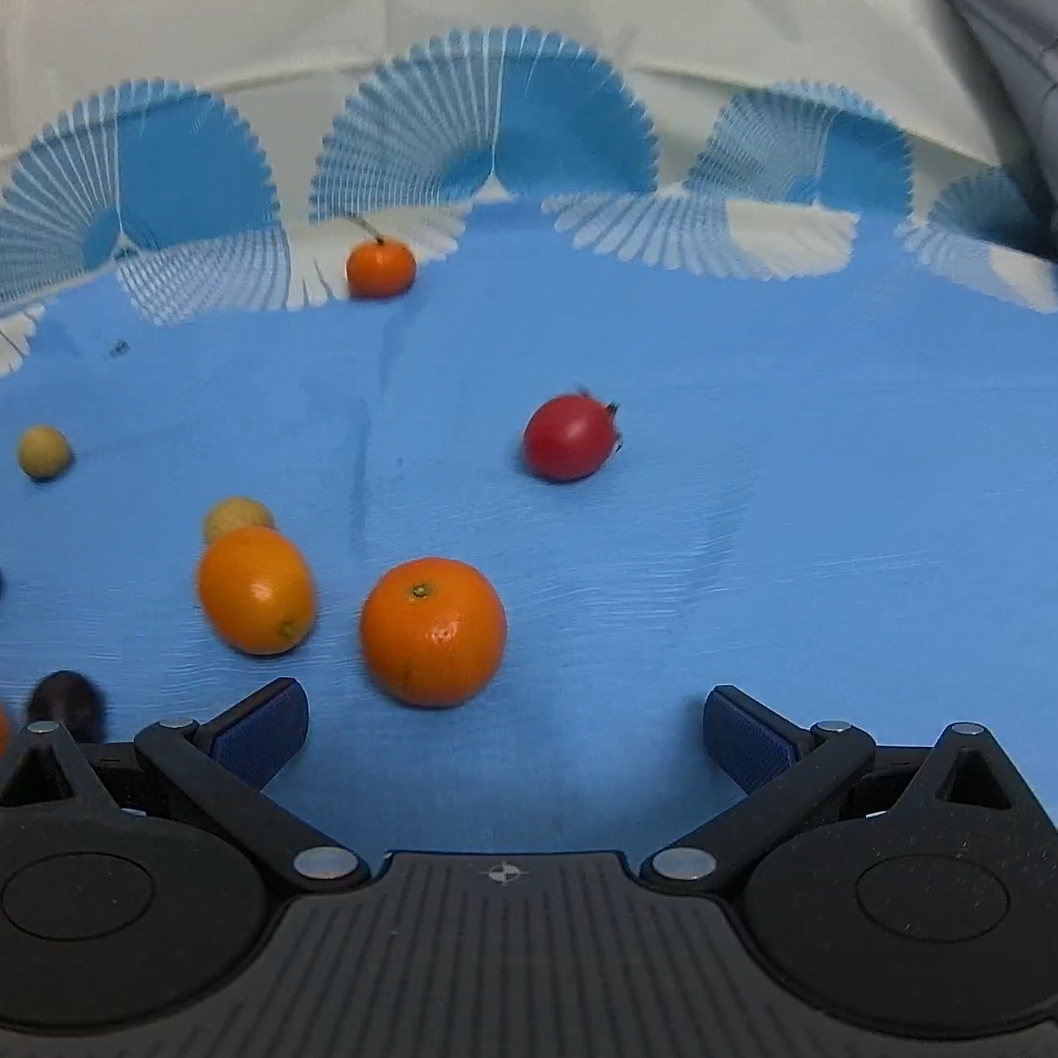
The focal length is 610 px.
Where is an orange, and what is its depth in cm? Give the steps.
Position in the image: (433, 626)
Endpoints: (433, 557), (433, 706)
Size in pixels = 706 − 557 = 149 px
True size ≈ 3.7 cm
Depth = focal length × true size / size in pixels = 610 × 3.7 / 149 = 15.1 cm
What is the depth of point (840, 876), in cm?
5.0
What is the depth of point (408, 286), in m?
0.31
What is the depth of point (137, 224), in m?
0.36
